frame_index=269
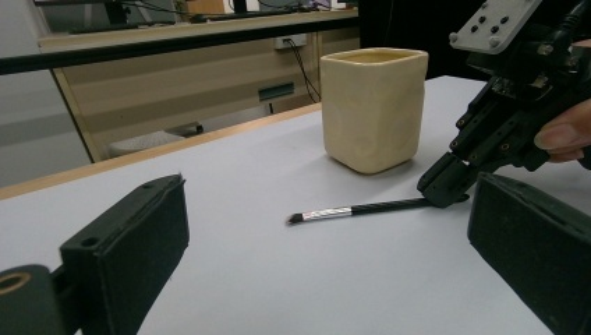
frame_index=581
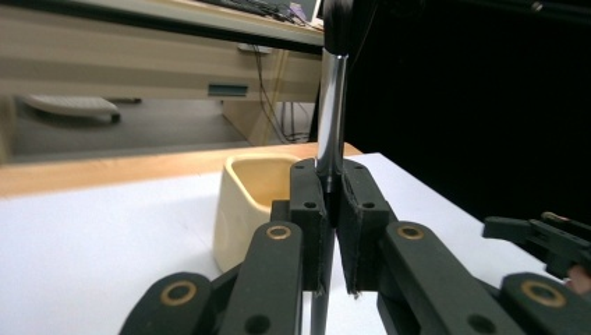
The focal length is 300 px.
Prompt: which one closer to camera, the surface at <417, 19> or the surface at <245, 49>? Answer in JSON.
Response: {"value": "surface at <417, 19>"}

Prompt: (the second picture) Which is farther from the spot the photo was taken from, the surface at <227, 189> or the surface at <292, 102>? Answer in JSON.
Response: {"value": "surface at <292, 102>"}

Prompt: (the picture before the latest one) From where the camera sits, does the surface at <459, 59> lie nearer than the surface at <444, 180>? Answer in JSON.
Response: {"value": false}

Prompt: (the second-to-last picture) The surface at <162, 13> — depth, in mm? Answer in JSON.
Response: {"value_mm": 1781}

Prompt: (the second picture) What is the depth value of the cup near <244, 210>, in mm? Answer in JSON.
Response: {"value_mm": 231}

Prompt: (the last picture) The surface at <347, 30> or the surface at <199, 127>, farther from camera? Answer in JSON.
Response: {"value": "surface at <199, 127>"}

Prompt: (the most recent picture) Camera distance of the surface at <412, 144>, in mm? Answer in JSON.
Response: {"value_mm": 1327}

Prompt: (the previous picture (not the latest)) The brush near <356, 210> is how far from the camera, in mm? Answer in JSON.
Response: {"value_mm": 252}

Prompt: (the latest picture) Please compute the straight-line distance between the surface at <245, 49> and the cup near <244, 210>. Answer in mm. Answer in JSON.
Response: {"value_mm": 1359}

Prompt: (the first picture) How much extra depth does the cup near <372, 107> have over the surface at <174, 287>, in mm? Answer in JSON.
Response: {"value_mm": 65}

